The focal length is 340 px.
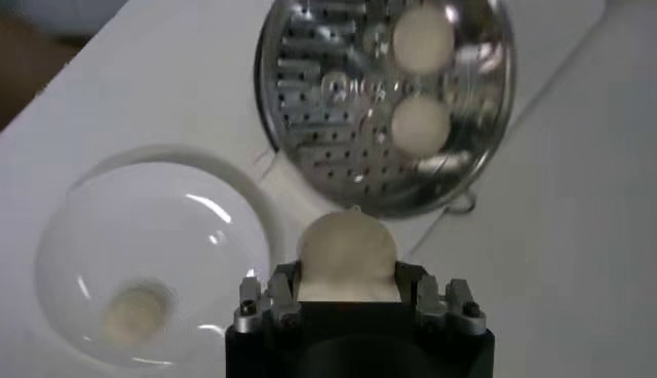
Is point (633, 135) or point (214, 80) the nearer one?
point (214, 80)

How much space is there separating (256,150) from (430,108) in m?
0.27

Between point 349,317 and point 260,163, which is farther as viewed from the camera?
point 260,163

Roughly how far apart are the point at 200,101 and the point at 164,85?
0.166 ft

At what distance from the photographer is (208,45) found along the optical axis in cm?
48.0

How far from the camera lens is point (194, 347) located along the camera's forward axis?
0.55 metres

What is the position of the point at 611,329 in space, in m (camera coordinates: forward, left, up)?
(0.756, -0.633, -0.314)

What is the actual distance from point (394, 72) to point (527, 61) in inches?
15.78

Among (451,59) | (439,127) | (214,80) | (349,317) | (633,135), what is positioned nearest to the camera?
(349,317)

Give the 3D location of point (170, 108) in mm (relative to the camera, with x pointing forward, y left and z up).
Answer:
(479, 231, 117)

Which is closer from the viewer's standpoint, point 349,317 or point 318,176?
point 349,317

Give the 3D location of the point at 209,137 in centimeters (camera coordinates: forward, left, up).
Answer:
(50.2, 18.3, 8.0)

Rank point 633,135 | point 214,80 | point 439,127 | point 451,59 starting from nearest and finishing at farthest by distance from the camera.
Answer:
point 439,127
point 451,59
point 214,80
point 633,135

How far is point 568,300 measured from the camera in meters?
0.70

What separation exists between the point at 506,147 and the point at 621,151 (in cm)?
23.1

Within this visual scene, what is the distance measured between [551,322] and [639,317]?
0.25 m

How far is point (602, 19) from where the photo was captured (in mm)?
692

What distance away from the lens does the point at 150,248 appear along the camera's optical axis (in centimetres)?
50.1

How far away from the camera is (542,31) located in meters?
0.65

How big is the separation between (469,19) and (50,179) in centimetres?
58.2

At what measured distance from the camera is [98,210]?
1.521 ft

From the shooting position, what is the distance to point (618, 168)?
66.3 centimetres

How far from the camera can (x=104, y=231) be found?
18.73 inches
